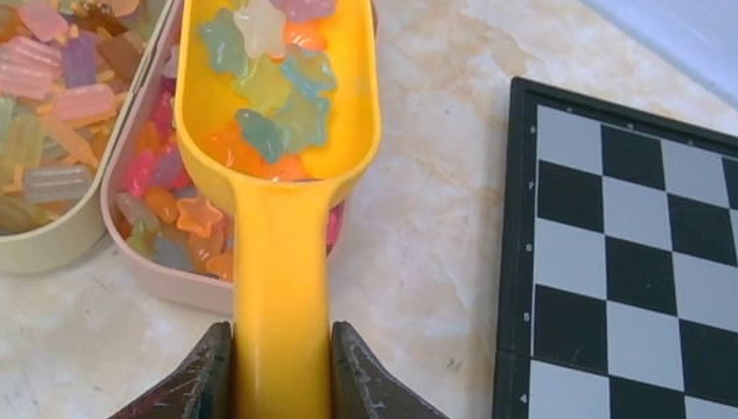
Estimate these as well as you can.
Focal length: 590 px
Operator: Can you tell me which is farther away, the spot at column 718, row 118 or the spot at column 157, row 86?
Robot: The more distant is the spot at column 718, row 118.
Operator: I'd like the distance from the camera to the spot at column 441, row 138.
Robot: Somewhere near 33.6 cm.
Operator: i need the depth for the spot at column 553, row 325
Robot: Estimated at 27.2 cm.
